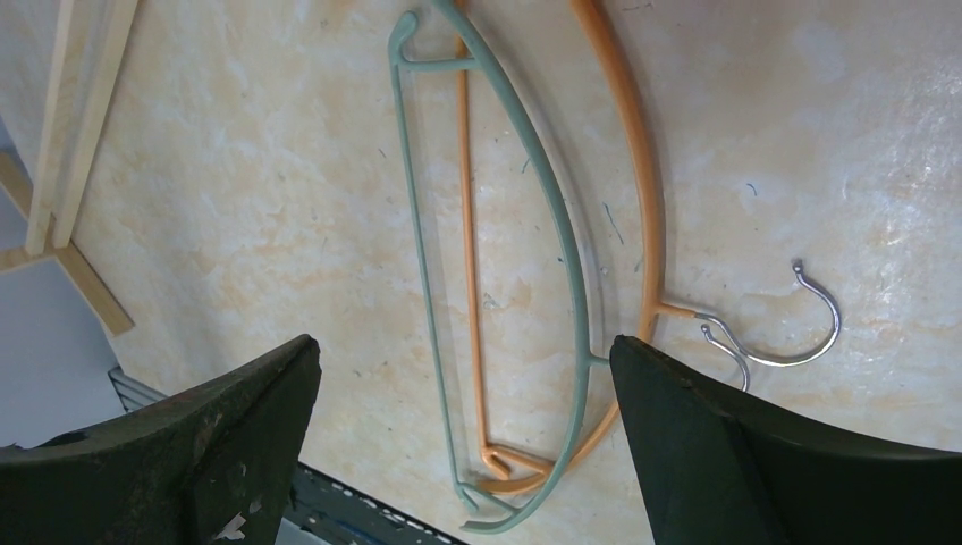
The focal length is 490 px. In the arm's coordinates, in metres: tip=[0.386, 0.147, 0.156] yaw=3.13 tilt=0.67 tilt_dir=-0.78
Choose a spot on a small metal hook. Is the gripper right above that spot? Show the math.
Small metal hook: at (769, 360)
Where the gripper would land: (603, 221)
Gap right in the image ≈ 0.092 m
Gap up in the image ≈ -0.059 m
Image right, in the arm's axes = (cos(yaw), sin(yaw)) = (cos(3.13), sin(3.13)) = (-1.000, 0.012)
Image up, in the arm's axes = (-sin(yaw), cos(yaw)) = (-0.012, -1.000)
Move = gap right × image right + gap up × image up = 0.092 × (-1.000, 0.012) + (-0.059) × (-0.012, -1.000) = (-0.091, 0.060) m
Target = tip + move = (0.386, 0.147) + (-0.091, 0.060) = (0.295, 0.207) m
Length of the move = √((-0.091)² + 0.060²) = 0.109 m
Lined up (within 0.02 m)? 0.109 ≥ 0.02, so no
